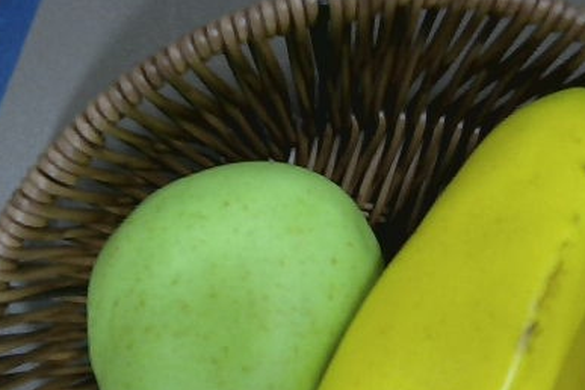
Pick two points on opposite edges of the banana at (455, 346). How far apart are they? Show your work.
Real size ≈ 4.0 cm
Edges: (360, 307), (553, 387)
Size in pixels = √((553 − 360)² + (387 − 307)²) = 209 px
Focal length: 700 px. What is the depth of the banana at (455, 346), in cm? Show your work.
Depth = focal length × real size ÷ size in pixels = 700 × 4.0 ÷ 209 = 13.4 cm
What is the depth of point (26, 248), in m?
0.169
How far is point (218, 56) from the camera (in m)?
0.173
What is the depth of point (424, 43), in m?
0.171
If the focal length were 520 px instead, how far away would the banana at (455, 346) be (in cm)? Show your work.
Depth = focal length × real size ÷ size in pixels = 520 × 4.0 ÷ 209 = 10.0 cm
